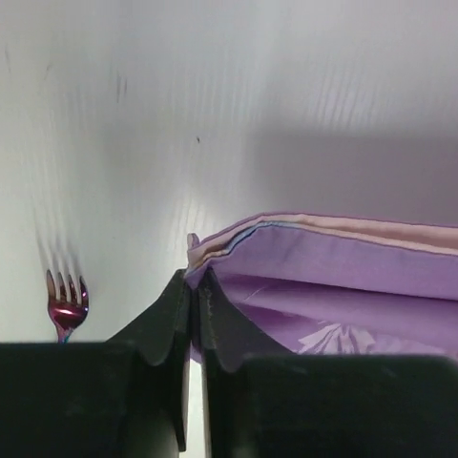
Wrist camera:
1. How far left or right should I steer the arm to line up with the fork? Give it in mm.
86mm to the left.
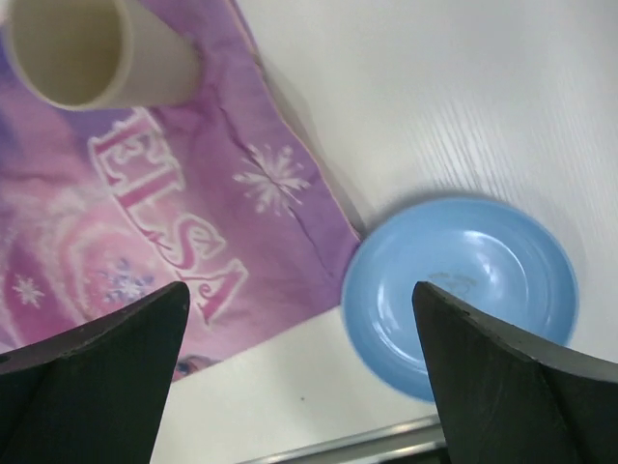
2. How far left or right should I steer the arm to line up with the plate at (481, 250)? Give it in mm.
159mm to the right.
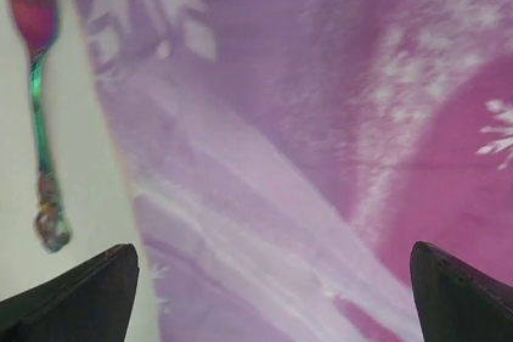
3. How far left or right should I steer the arm to line up with the fork? Give it in mm.
117mm to the left.
